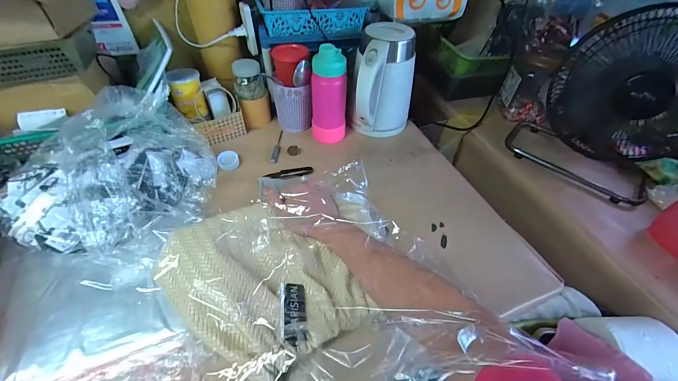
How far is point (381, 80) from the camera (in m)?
0.58
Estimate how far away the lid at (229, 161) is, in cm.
60.8
